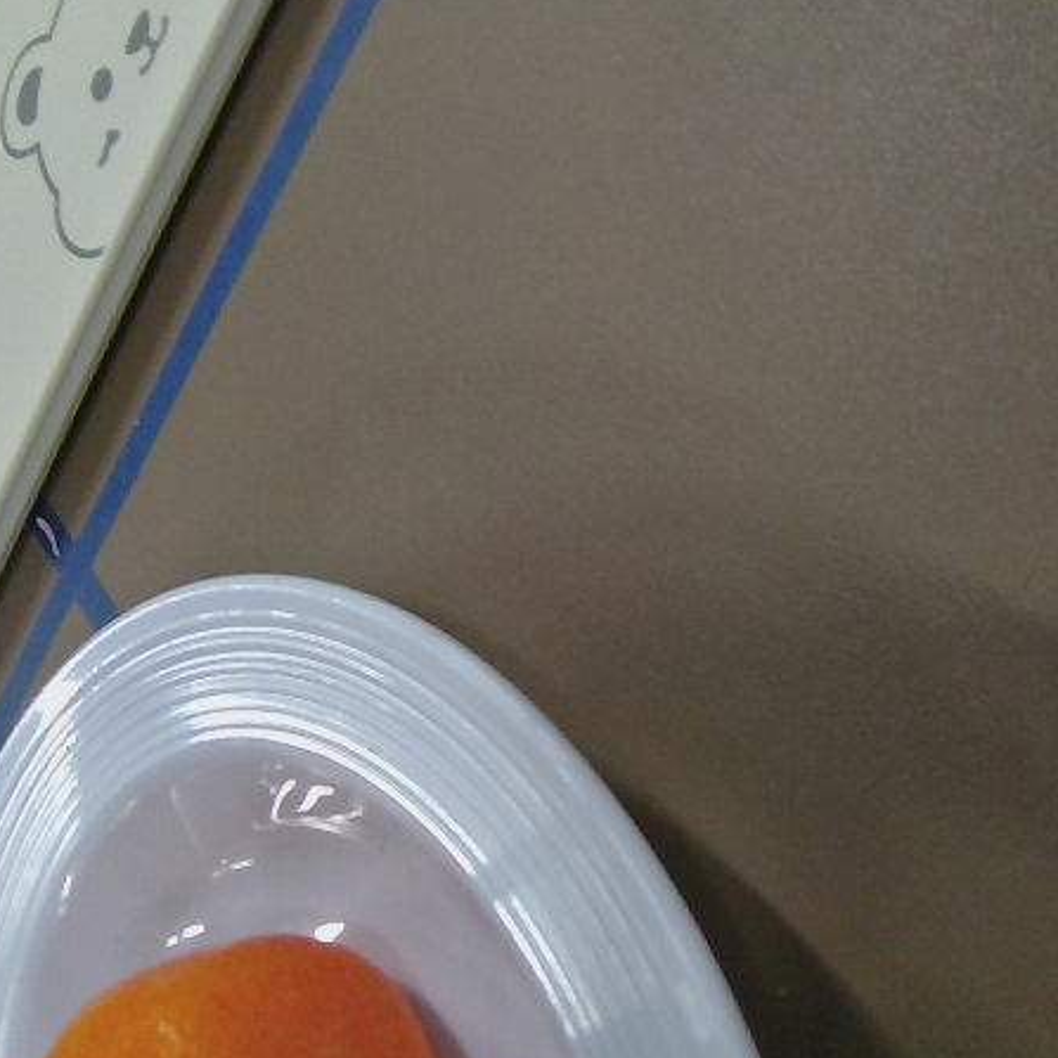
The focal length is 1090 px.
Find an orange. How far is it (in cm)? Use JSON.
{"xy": [280, 1026], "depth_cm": 16.0}
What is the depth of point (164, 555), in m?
0.26
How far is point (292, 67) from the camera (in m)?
0.25
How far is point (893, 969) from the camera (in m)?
0.15
